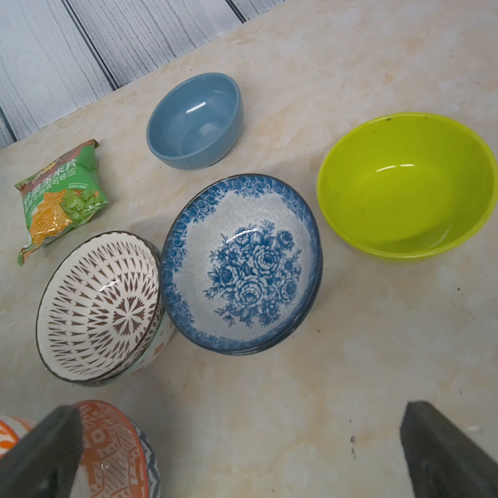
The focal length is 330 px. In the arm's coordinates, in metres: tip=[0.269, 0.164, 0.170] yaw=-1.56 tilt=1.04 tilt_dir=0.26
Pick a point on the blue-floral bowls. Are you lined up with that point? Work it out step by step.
Blue-floral bowls: at (244, 276)
Where the gripper would land if lowered straight down: (329, 417)
Error right in the picture ≈ -0.050 m
Error up in the picture ≈ 0.090 m
Picture right, in the arm's axes = (cos(yaw), sin(yaw)) = (cos(-1.56), sin(-1.56)) = (0.011, -1.000)
Picture up, in the arm's axes = (-sin(yaw), cos(yaw)) = (1.000, 0.011)
Move = error right * picture right + error up * picture up = -0.050 * (0.011, -1.000) + 0.090 * (1.000, 0.011) = (0.089, 0.051) m
Goal = tip + move = (0.269, 0.164) + (0.089, 0.051) = (0.358, 0.215) m
Distance to move = sqrt(0.089^2 + 0.051^2) = 0.103 m
Lined up (within 0.02 m)? 0.103 >= 0.02, so no
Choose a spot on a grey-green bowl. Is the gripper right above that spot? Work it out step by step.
Grey-green bowl: at (160, 343)
Where the gripper would land if lowered straight down: (329, 417)
Error right in the picture ≈ -0.112 m
Error up in the picture ≈ 0.044 m
Picture right, in the arm's axes = (cos(yaw), sin(yaw)) = (cos(-1.56), sin(-1.56)) = (0.011, -1.000)
Picture up, in the arm's axes = (-sin(yaw), cos(yaw)) = (1.000, 0.011)
Move = error right * picture right + error up * picture up = -0.112 * (0.011, -1.000) + 0.044 * (1.000, 0.011) = (0.043, 0.112) m
Goal = tip + move = (0.269, 0.164) + (0.043, 0.112) = (0.312, 0.276) m
Distance to move = sqrt(0.043^2 + 0.112^2) = 0.120 m
Lined up (within 0.02 m)? 0.120 >= 0.02, so no
